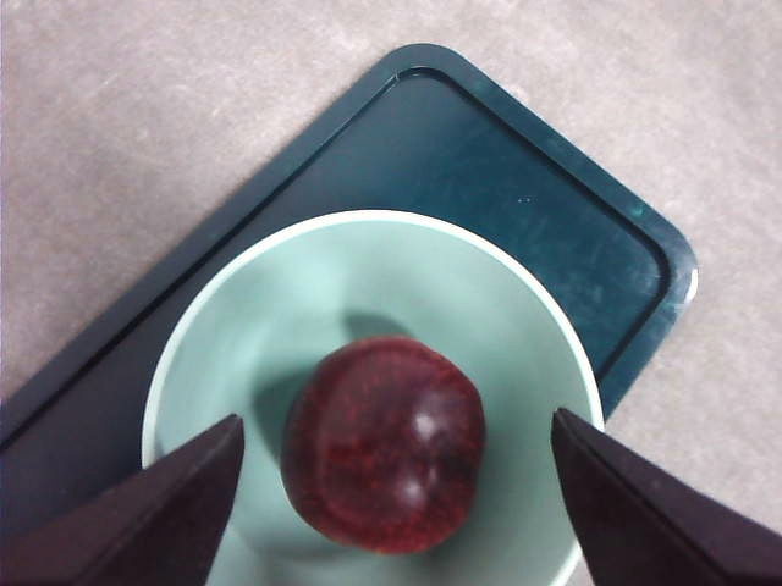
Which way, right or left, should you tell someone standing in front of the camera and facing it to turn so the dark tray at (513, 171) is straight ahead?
left
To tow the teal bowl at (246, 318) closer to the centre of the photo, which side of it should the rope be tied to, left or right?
right
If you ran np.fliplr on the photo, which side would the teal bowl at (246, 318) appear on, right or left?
right
